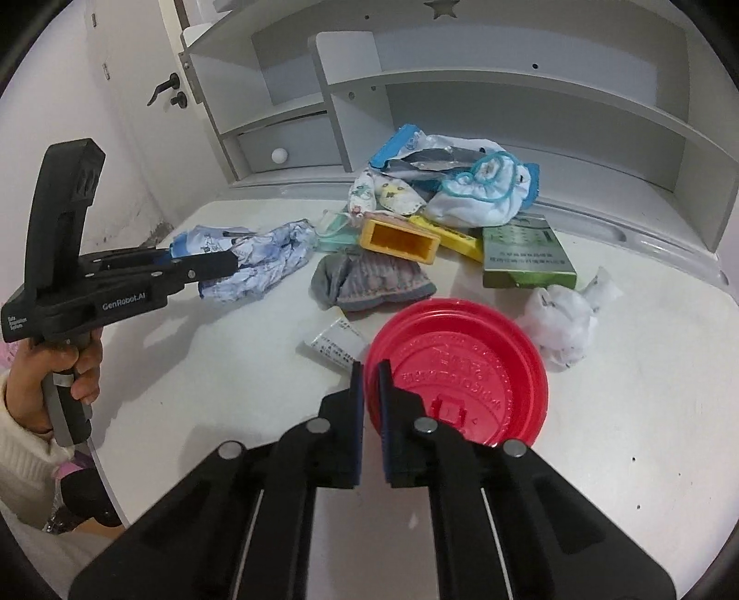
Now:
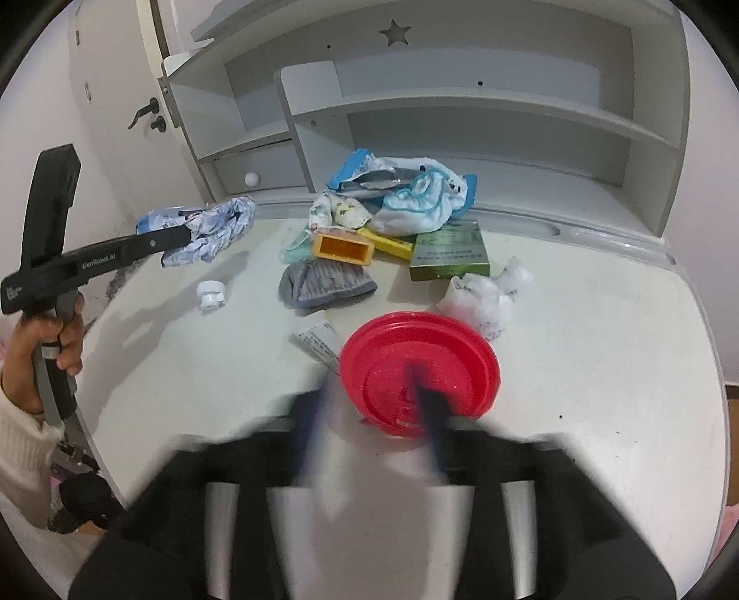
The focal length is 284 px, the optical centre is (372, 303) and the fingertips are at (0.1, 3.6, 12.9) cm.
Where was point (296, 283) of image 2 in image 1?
[335, 280]
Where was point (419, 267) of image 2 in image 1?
[495, 271]
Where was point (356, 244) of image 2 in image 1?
[417, 236]
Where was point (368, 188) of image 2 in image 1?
[419, 168]
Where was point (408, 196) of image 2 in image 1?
[471, 181]
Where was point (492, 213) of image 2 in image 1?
[549, 208]
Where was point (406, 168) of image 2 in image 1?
[465, 148]
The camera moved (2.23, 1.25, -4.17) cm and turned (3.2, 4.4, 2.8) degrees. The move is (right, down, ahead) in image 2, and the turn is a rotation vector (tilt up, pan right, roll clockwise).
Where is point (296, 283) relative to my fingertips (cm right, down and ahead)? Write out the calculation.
Match in image 1: (335, 280)
Lens distortion: too large to triangulate
Depth: about 21.9 cm
Right of the camera: about -6.0 cm
Down from the camera: about -1.6 cm
Offset = (right, down, depth) - fingertips = (-6.0, -1.6, 21.9) - (0.1, 3.6, 12.9) = (-6.1, -5.2, 9.0) cm
Between the fingers? no
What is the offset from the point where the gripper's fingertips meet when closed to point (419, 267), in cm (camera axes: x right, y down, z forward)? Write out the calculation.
Match in image 1: (495, 271)
Lens distortion: too large to triangulate
Depth: about 18.8 cm
Right of the camera = (x - centre x) * depth / focal length = (419 - 372) * 18.8 / 284 = 3.1 cm
Down from the camera = (y - centre y) * depth / focal length = (267 - 303) * 18.8 / 284 = -2.4 cm
Offset = (right, down, depth) - fingertips = (3.1, -2.4, 18.8) - (0.1, 3.6, 12.9) = (3.0, -6.0, 5.9) cm
Between the fingers? no
